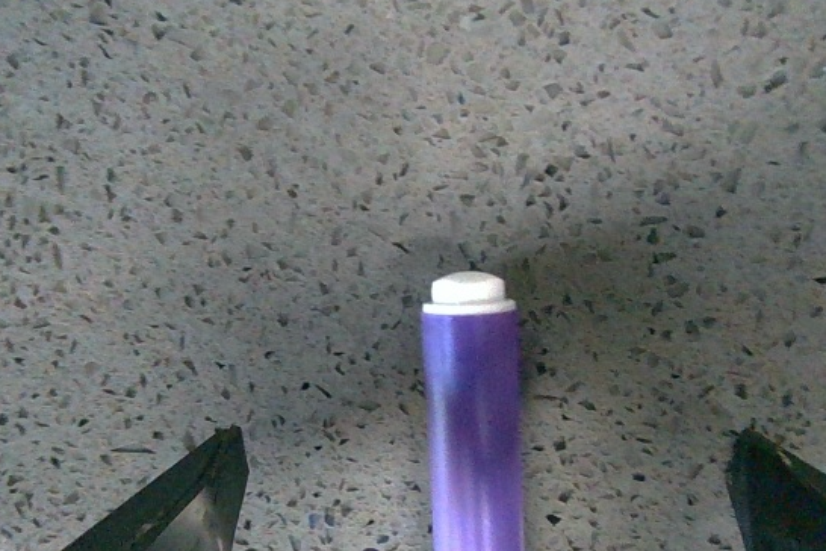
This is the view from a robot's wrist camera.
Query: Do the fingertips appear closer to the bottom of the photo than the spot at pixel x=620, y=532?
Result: no
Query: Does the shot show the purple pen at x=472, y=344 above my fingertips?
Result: yes
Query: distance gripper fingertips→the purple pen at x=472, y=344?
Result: 19 mm
